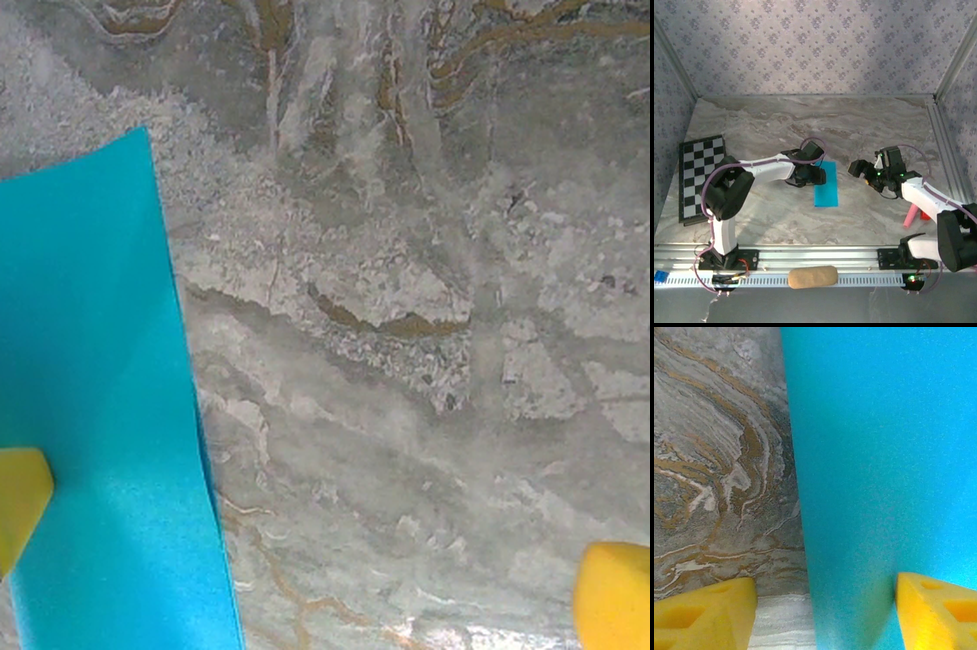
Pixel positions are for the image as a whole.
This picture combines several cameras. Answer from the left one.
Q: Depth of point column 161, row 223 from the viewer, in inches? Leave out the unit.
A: 7
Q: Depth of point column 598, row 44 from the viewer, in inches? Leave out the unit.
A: 5
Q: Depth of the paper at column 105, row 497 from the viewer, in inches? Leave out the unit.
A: 8
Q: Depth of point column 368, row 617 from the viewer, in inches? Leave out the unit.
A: 6
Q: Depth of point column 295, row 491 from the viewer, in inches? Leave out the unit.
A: 7
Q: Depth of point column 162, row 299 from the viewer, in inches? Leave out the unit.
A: 8
